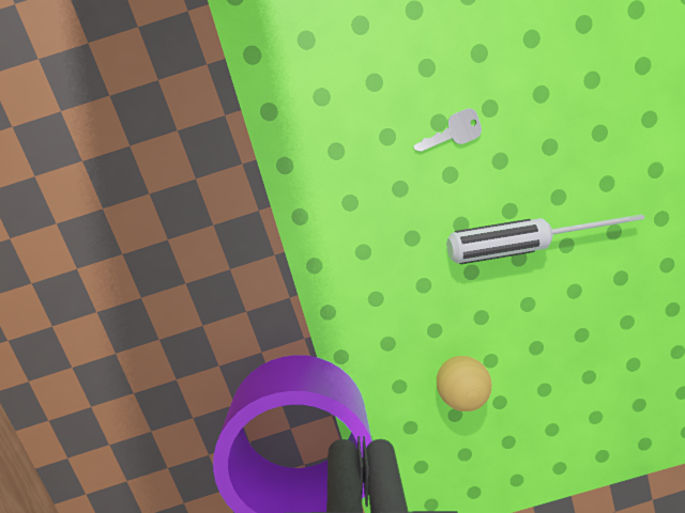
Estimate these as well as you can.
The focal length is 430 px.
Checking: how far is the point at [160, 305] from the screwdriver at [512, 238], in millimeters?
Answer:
roughly 222 mm
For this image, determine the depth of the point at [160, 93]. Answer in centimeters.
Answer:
roughly 25.1 cm
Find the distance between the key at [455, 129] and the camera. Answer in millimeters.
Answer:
roughly 262 mm
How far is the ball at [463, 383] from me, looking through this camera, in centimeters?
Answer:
roughly 26.3 cm
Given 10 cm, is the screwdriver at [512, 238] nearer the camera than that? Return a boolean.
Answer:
false
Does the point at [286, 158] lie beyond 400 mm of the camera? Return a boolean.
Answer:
false
